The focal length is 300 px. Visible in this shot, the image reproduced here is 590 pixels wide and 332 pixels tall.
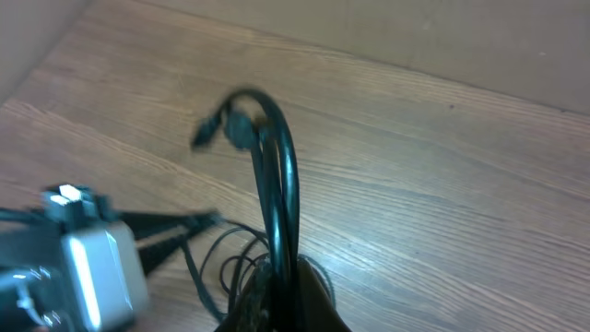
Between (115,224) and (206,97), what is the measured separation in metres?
0.57

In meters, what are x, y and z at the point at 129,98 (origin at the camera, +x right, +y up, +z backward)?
(-0.378, 0.154, -0.689)

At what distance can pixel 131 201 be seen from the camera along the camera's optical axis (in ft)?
1.94

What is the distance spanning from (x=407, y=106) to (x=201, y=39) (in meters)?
0.51

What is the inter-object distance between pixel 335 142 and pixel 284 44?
0.28m

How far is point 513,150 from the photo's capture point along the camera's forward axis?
551mm

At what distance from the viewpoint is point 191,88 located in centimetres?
68.1

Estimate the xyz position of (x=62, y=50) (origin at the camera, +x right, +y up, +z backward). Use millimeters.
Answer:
(-601, 299, -773)

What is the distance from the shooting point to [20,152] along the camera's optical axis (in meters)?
0.66

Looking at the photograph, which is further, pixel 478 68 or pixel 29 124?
pixel 29 124

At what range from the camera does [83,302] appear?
124 millimetres

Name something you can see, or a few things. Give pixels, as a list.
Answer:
- plug [211, 132]

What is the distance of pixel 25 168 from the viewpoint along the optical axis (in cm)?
64.6

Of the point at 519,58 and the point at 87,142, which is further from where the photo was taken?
the point at 87,142

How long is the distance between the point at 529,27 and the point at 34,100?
3.386ft

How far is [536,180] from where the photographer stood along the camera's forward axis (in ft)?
1.73

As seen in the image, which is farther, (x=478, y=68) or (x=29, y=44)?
(x=29, y=44)

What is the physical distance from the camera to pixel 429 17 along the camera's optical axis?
0.52 m
